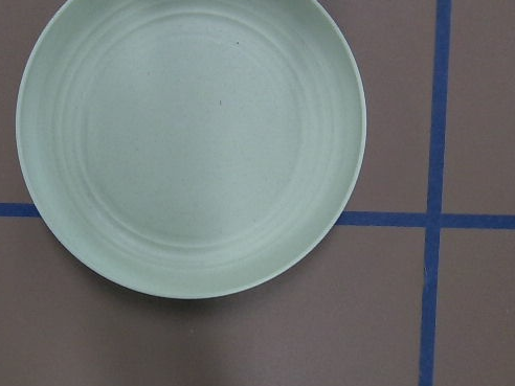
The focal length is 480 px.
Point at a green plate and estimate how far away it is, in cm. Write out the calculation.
Position in the image: (192, 107)
Opposite edges: (17, 128), (364, 128)
Size in the image = 364 - 17 = 347 px
Physical size: about 22.9 cm
Depth = focal length * physical size / size in the image = 480 * 22.9 / 347 = 31.7 cm
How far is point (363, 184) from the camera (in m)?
0.345
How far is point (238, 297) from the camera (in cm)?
35.1
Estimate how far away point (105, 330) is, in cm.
35.6
